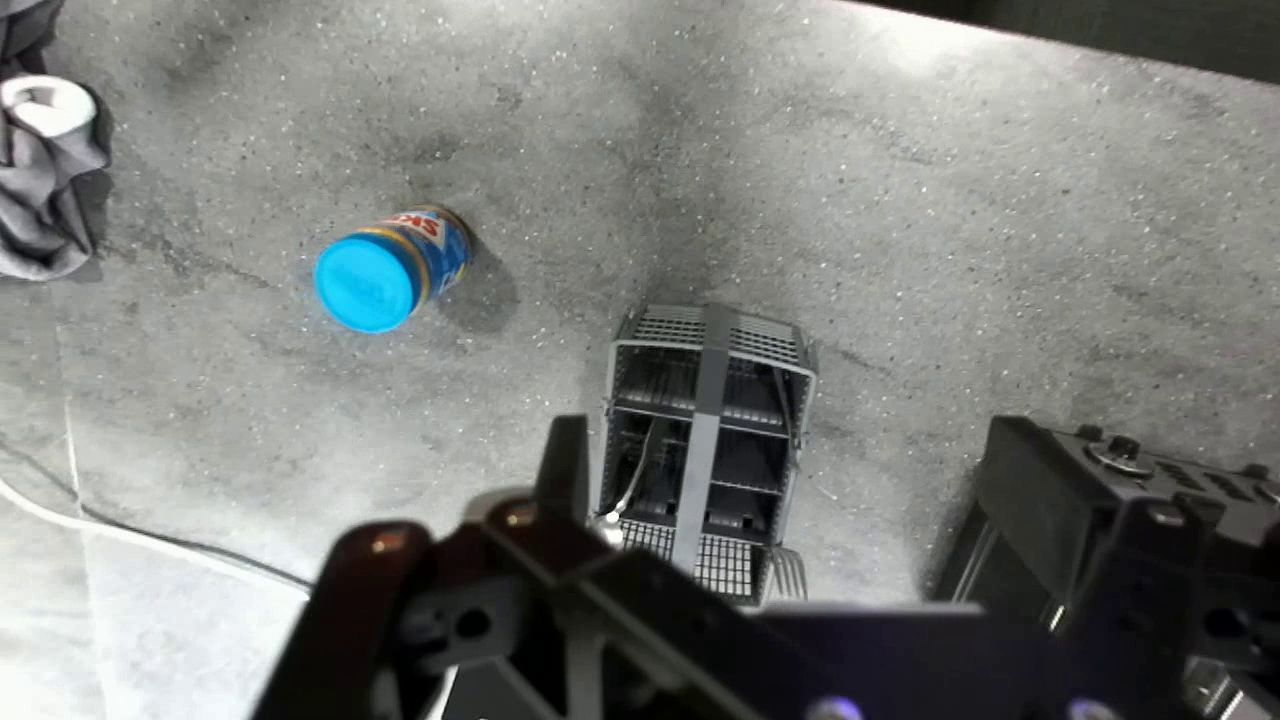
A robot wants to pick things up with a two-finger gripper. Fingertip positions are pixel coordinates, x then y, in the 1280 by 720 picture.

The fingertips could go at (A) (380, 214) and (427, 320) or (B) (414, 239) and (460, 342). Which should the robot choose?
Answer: A

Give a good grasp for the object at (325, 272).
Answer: [[346, 224], [416, 326]]

